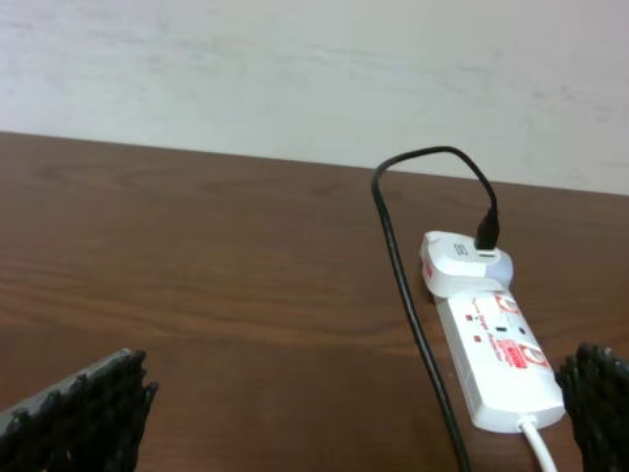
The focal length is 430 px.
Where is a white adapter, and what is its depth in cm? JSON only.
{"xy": [505, 374], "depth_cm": 27.5}
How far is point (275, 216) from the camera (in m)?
0.47
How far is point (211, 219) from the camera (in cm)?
44.8
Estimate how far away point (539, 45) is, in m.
0.53
